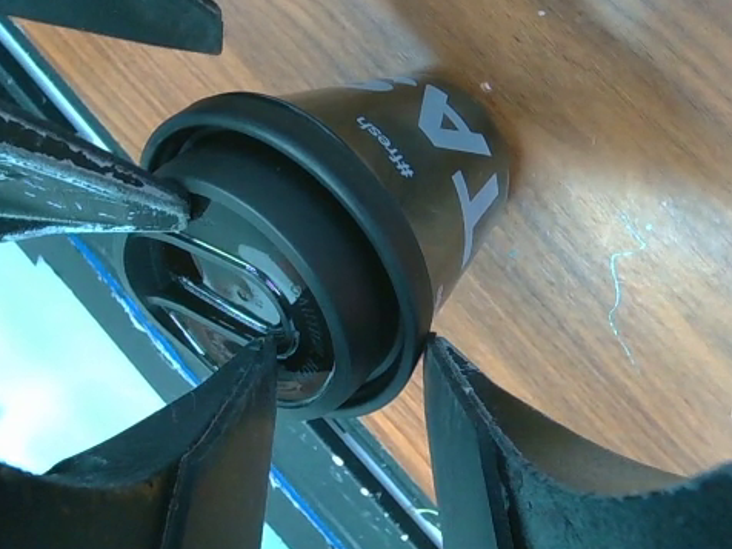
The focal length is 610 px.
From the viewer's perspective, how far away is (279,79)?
0.803 ft

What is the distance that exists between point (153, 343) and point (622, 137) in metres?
0.308

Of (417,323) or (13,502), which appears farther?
(417,323)

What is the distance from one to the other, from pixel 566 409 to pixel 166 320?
0.162 m

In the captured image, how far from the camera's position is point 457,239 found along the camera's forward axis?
15.7 centimetres

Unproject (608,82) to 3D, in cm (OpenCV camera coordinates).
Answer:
(7.2, -5.7, 17.9)

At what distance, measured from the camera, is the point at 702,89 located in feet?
0.547

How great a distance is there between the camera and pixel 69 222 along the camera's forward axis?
0.125 meters

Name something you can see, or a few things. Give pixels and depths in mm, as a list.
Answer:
- black lid (314,277): 122 mm

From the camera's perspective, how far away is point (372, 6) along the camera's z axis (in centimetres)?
20.9

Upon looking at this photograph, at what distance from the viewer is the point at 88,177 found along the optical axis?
4.32 inches

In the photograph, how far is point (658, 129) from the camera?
178 mm

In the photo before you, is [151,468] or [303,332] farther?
[303,332]

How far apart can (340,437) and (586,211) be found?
20.3 cm

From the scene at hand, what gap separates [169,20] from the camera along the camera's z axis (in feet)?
0.459

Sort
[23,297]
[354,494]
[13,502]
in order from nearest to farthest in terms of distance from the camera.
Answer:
[13,502]
[354,494]
[23,297]

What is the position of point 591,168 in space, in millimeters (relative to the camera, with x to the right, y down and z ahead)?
(72, -34, 193)

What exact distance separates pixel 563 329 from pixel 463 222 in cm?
8.8
